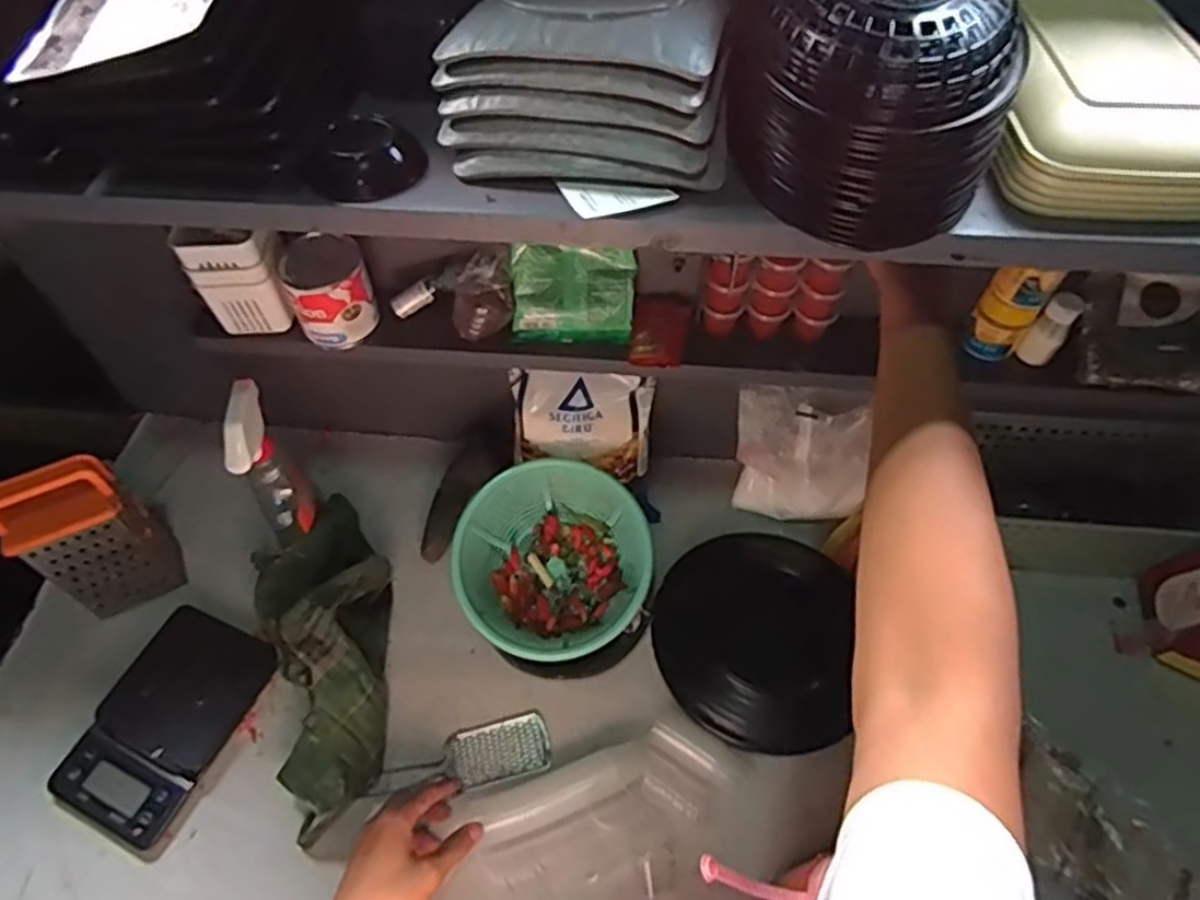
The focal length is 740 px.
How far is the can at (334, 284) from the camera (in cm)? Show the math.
Edges: (307, 233), (346, 350)
Actual span: about 11.4 cm
Span in pixels = sqrt((346 - 307)^2 + (350 - 233)^2) = 123 px
Depth = focal length * actual span / span in pixels = 740 * 11.4 / 123 = 68.6 cm
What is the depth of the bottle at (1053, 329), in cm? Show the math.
Edges: (1078, 295), (1023, 363)
Actual span: about 7.4 cm
Span in pixels = sqrt((1078 - 1023)^2 + (363 - 295)^2) = 87 px
Depth = focal length * actual span / span in pixels = 740 * 7.4 / 87 = 62.9 cm
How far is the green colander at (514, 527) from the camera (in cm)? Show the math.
Edges: (449, 560), (653, 560)
Actual span: about 21.1 cm
Span in pixels = 653 - 449 = 204 px
Depth = focal length * actual span / span in pixels = 740 * 21.1 / 204 = 76.5 cm
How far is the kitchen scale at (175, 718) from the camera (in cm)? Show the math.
Edges: (227, 623), (97, 828)
Actual span: about 23.8 cm
Span in pixels = sqrt((227 - 97)^2 + (828 - 623)^2) = 243 px
Depth = focal length * actual span / span in pixels = 740 * 23.8 / 243 = 72.5 cm
